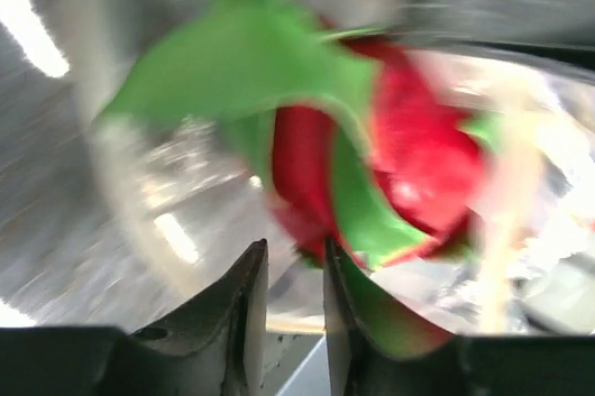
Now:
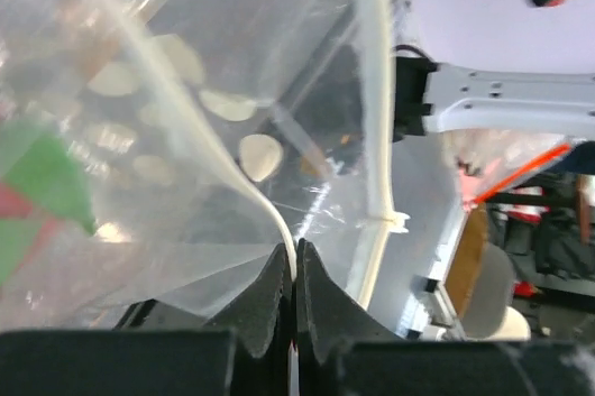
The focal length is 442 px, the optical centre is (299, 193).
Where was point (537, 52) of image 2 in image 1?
out of view
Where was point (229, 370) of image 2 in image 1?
on the gripper
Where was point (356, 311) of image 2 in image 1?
on the gripper
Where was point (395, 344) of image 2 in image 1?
on the gripper
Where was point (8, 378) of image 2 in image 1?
on the gripper
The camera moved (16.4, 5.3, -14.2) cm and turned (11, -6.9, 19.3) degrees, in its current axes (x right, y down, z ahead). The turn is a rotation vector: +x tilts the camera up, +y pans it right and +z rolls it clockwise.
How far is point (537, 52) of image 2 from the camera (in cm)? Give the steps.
In image 1: out of view, so can't triangulate
Depth: about 69.1 cm
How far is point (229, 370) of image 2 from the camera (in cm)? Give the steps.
In image 1: it moves with the camera, so can't triangulate
Depth: about 3.9 cm
